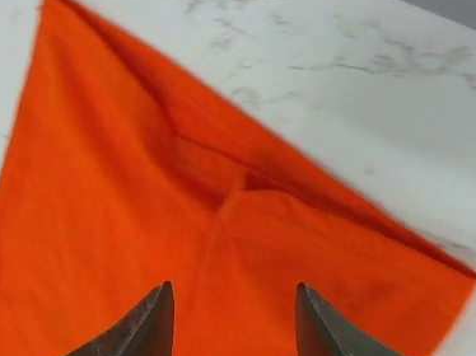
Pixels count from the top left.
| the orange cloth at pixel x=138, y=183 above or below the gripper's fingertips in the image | above |
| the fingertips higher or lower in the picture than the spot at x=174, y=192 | lower |
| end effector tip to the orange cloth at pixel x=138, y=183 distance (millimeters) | 169 |
